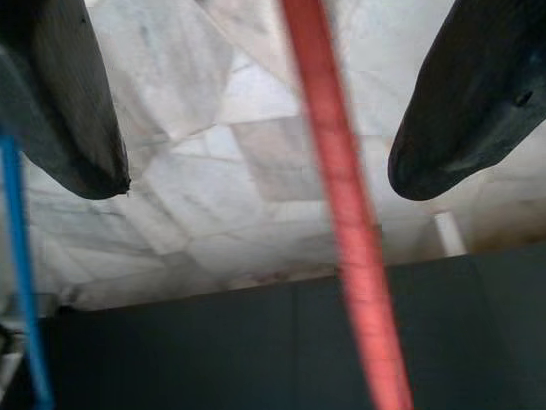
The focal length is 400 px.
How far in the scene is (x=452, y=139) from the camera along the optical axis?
0.077m

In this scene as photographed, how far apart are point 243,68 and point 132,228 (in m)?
0.592

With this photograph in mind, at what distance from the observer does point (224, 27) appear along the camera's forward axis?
0.746 metres

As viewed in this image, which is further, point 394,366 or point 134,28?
point 134,28

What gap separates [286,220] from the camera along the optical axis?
42.98 inches

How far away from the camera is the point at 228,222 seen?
1.105 metres

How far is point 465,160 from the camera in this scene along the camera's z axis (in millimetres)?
78

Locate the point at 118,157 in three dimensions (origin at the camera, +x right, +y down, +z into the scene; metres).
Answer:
(-0.035, -0.011, 0.088)

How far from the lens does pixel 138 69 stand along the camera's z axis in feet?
2.646

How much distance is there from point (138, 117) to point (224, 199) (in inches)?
11.71

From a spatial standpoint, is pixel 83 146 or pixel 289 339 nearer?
pixel 83 146

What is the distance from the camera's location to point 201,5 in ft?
2.365

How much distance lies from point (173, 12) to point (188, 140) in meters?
0.278

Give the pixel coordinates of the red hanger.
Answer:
(334, 206)

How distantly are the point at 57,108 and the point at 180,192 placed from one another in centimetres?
99.6

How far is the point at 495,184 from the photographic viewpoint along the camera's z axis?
981 mm

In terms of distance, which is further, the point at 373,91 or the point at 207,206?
the point at 207,206

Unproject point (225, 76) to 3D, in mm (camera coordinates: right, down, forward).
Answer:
(-97, -260, 814)
